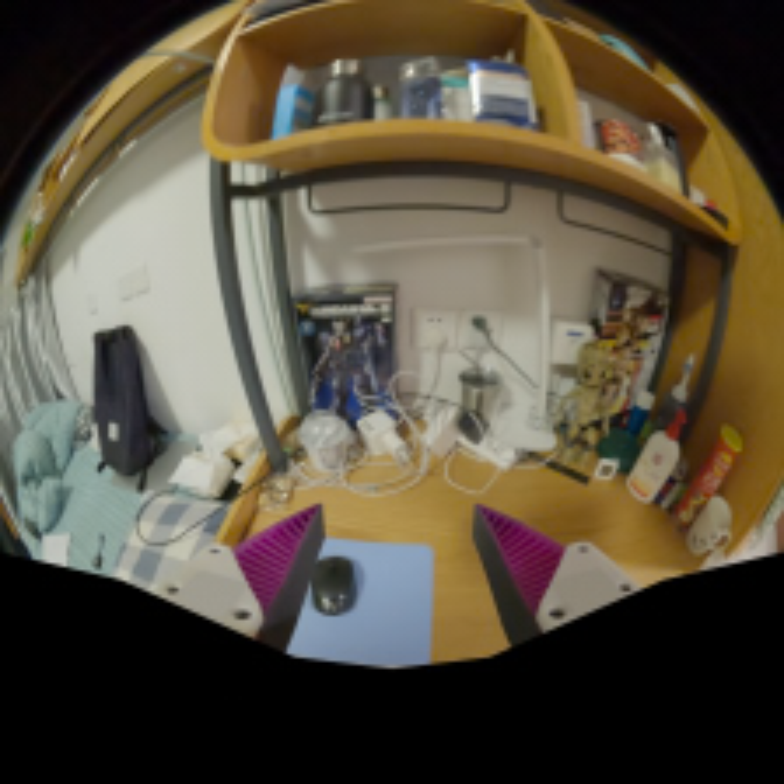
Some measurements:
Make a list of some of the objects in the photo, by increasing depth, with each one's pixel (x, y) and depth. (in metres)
blue mouse pad: [390, 617]; 0.331 m
black computer mouse: [334, 586]; 0.340 m
black computer mouse: [470, 425]; 0.547 m
white power adapter: [442, 425]; 0.553 m
blue robot model box: [348, 334]; 0.558 m
white power adapter: [379, 435]; 0.589 m
white desk lamp: [530, 428]; 0.623 m

